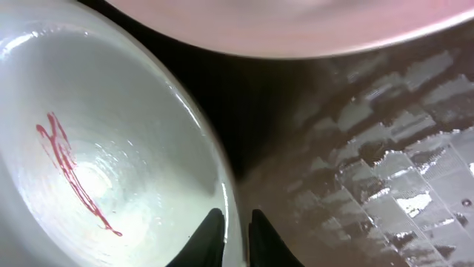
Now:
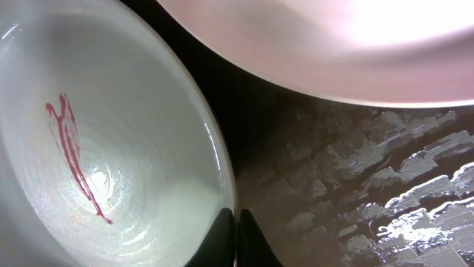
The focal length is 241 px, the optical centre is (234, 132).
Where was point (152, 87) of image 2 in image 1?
[92, 48]
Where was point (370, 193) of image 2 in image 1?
[313, 147]
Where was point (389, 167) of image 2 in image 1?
[329, 118]
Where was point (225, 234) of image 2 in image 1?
on the gripper
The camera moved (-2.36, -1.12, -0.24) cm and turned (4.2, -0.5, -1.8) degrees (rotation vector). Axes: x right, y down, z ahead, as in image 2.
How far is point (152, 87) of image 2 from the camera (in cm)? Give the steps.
Same point in image 1: (92, 48)
Lens distortion: small
With the camera's turn undone = (92, 48) rotated by (-4.2, 0.5, 1.8) degrees = (100, 63)
Parallax in x = 100 - 152 = -52 px
Pixels from centre = 100 - 234 = -134 px
Depth = (focal length * move right - pixels from centre * move ahead) / parallax = (241 * (-2.36) - (-134) * (-0.24)) / (-52) = (-568.76 - 32.16) / (-52) = -600.92 / (-52) = 11.6 cm
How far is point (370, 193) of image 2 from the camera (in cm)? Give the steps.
Same point in image 1: (313, 147)
Lens distortion: small
With the camera's turn undone = (313, 147) rotated by (-4.2, 0.5, 1.8) degrees = (315, 167)
Parallax in x = 315 - 370 = -55 px
Pixels from centre = 315 - 234 = 81 px
Depth = (focal length * move right - pixels from centre * move ahead) / parallax = (241 * (-2.36) - 81 * (-0.24)) / (-55) = (-568.76 - (-19.44)) / (-55) = -549.32 / (-55) = 10.0 cm
